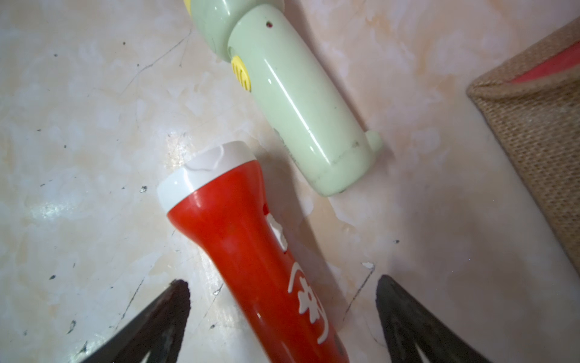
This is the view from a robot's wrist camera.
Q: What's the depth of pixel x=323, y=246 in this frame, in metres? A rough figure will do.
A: 0.12
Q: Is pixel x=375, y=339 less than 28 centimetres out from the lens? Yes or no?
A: Yes
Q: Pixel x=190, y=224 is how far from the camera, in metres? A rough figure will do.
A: 0.08
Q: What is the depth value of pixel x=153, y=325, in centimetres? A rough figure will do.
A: 7
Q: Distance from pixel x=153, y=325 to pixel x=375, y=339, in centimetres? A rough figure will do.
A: 12
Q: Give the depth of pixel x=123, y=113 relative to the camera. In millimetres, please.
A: 131
